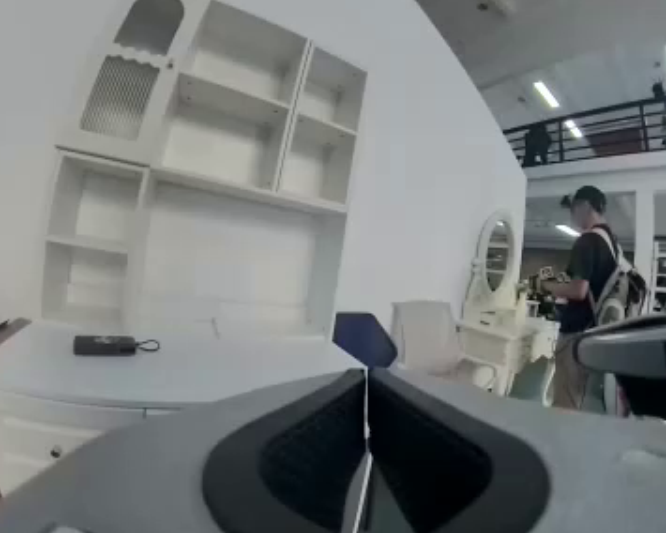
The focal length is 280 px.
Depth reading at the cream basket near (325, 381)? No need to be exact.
not in frame
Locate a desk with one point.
(149, 365)
